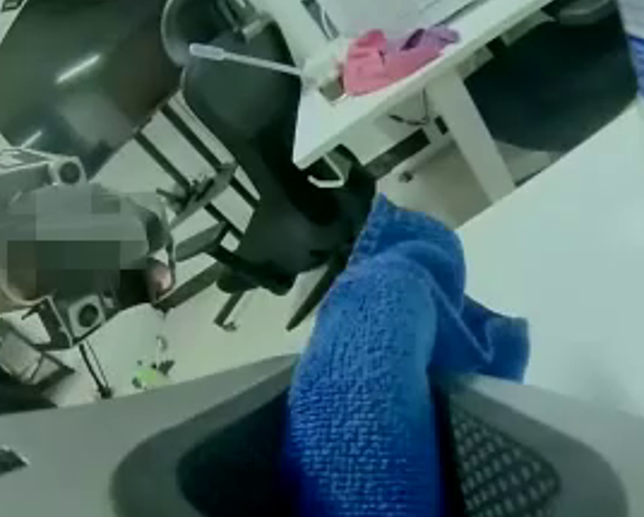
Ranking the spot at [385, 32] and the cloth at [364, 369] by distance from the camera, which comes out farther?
the spot at [385, 32]
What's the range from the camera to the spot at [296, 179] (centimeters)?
94.2 centimetres
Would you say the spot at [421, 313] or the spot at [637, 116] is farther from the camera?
the spot at [637, 116]
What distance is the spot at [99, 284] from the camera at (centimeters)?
24.5 centimetres
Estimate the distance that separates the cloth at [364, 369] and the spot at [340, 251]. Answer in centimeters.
101.8 centimetres
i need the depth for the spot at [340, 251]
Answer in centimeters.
109.8 centimetres
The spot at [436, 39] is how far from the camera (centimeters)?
49.6 centimetres
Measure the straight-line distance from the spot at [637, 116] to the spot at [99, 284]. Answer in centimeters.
41.7 centimetres
